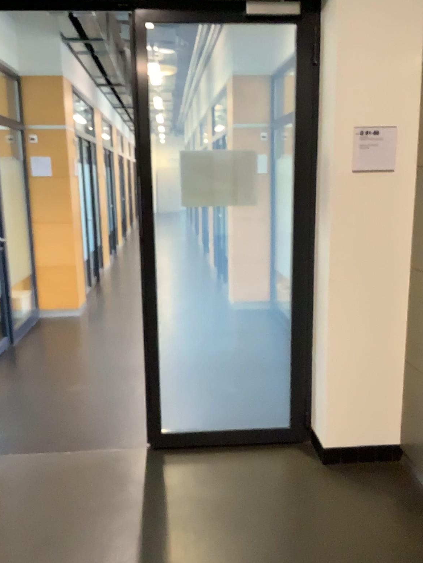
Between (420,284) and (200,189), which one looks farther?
(200,189)

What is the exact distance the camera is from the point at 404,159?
296 cm

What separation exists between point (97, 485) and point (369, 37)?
2.61m

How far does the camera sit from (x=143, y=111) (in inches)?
122

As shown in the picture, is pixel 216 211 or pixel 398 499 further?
pixel 216 211

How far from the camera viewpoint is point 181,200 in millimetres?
3178

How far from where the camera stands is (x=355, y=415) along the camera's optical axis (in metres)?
3.19

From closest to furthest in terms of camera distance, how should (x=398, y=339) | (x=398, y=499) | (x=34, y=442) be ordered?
(x=398, y=499), (x=398, y=339), (x=34, y=442)

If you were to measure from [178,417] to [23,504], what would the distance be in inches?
40.2

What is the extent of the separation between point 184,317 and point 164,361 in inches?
11.3

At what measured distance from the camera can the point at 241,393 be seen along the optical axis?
11.4 ft

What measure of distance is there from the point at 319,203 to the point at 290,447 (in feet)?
4.68

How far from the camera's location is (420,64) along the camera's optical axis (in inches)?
105

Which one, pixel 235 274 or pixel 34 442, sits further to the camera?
pixel 34 442

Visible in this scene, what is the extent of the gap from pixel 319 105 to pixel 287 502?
2.01m

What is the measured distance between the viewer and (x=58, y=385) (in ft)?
14.6

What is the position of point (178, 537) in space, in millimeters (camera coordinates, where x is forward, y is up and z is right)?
(2543, -1126, -145)

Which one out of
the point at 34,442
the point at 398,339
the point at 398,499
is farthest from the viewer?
the point at 34,442

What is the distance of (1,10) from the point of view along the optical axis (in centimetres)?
295

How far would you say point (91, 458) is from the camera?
10.8 feet

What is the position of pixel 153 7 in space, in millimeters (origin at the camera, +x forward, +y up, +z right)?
(2921, 1352, -284)

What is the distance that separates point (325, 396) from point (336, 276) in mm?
660

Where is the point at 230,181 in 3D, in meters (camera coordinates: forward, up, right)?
(3.18, 0.54, 0.10)
